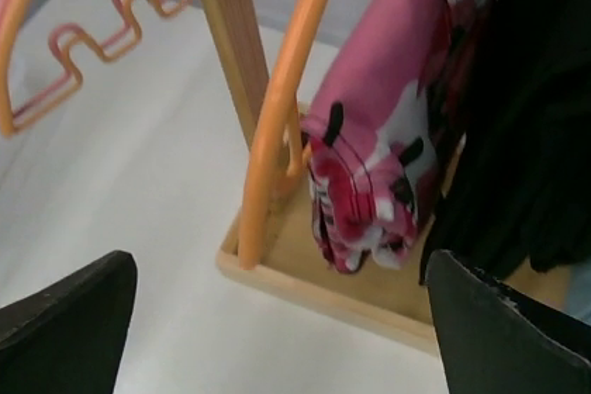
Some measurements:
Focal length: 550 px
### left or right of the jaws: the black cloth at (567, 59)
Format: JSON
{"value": "right"}

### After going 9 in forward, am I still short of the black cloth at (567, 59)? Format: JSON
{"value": false}

